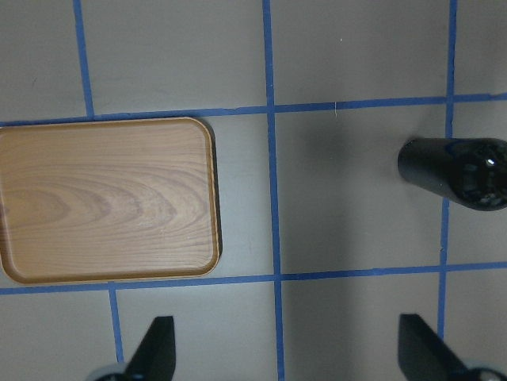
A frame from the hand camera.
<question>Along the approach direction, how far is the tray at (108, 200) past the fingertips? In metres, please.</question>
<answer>0.356 m</answer>
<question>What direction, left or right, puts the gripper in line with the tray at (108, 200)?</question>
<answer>left</answer>
